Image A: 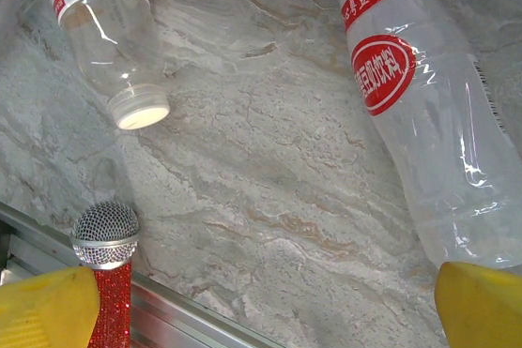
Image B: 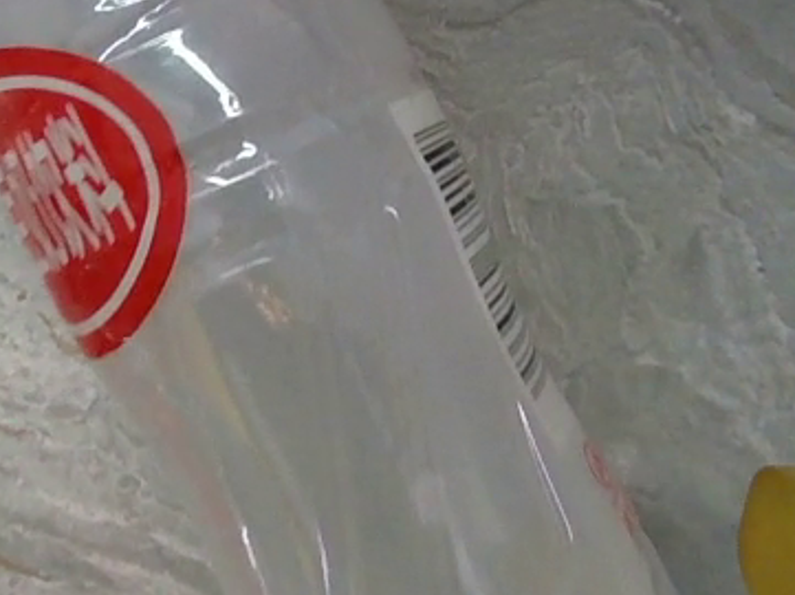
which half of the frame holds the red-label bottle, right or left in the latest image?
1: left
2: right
1
